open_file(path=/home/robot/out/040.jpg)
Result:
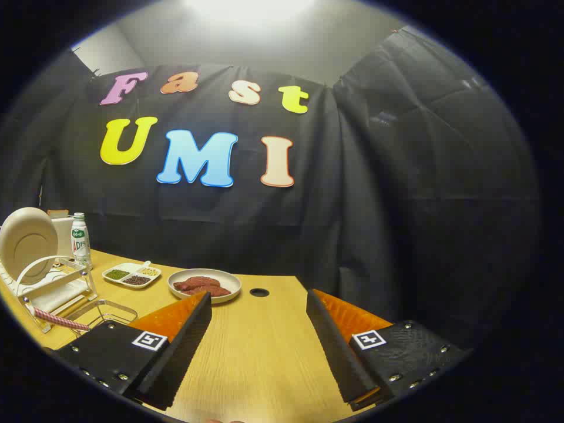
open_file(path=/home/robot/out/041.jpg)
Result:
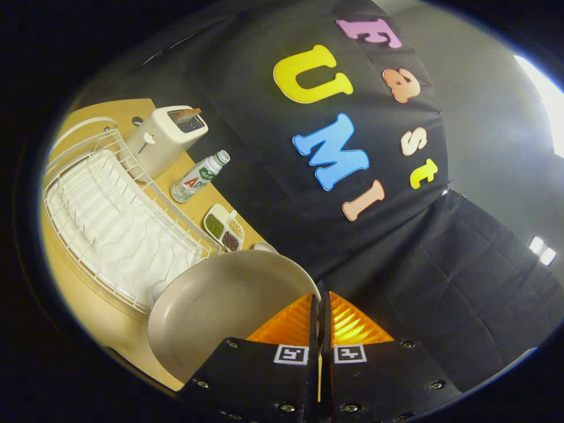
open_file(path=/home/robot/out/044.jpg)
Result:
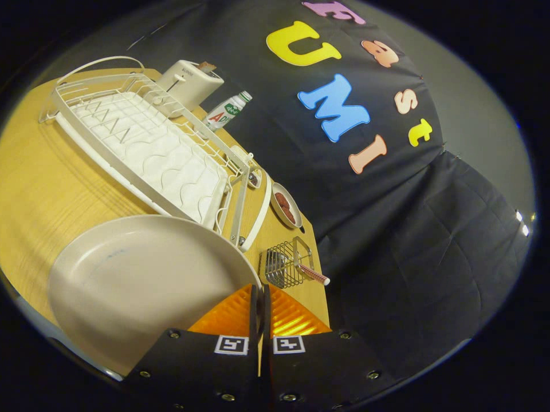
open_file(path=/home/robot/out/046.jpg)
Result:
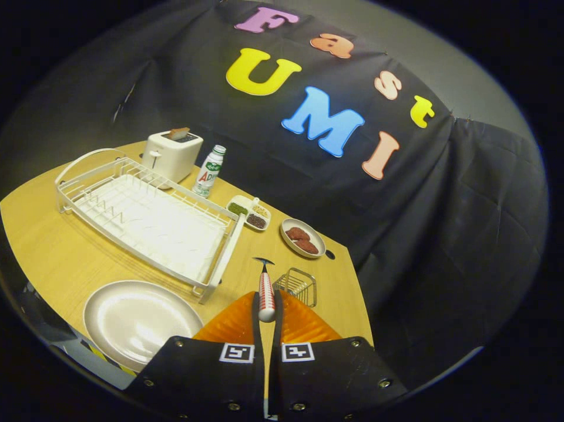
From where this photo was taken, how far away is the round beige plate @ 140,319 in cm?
About 17.4 cm.

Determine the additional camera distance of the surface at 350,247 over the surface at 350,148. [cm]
About 25.4 cm.

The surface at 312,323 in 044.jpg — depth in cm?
About 8.4 cm.

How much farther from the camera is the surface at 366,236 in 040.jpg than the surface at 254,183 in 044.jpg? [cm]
21.6 cm.

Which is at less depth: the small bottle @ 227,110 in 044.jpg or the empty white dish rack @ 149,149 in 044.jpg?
The empty white dish rack.

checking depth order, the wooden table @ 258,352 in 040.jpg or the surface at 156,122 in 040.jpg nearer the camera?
The wooden table @ 258,352 in 040.jpg.

